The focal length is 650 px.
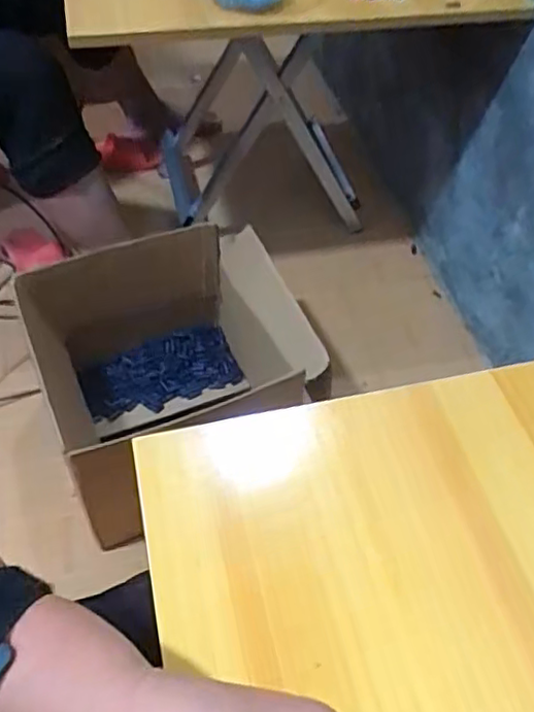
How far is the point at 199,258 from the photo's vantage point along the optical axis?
3.128ft

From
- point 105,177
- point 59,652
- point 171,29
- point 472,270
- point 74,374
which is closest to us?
point 59,652

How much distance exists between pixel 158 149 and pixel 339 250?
42.6cm

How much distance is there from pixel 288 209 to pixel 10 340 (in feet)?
1.831

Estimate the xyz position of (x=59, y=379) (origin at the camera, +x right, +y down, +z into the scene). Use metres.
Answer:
(-0.292, 0.031, 0.931)

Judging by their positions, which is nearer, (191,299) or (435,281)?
(191,299)

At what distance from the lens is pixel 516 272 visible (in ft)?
3.338

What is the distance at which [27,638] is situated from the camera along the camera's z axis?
0.253 metres

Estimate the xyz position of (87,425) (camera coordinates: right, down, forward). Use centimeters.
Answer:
(-26.0, 9.8, 96.0)

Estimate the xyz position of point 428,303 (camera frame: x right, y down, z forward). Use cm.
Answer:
(29.5, -9.8, 118.7)

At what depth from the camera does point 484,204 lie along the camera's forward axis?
1051mm

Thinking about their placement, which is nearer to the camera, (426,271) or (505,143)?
(505,143)

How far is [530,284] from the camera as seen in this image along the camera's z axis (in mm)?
990

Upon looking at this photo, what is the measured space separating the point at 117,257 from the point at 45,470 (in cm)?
32.4

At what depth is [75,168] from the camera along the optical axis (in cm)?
106.9

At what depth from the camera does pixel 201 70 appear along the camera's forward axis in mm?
1549

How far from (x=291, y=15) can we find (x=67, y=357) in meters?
0.547

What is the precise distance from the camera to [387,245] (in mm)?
1265

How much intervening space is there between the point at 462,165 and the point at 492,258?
0.552 feet

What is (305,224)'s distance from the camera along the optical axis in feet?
4.184

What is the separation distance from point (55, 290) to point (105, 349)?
0.127 metres

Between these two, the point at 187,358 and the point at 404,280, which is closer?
the point at 187,358

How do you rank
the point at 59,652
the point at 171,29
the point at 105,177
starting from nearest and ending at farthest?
the point at 59,652 < the point at 171,29 < the point at 105,177
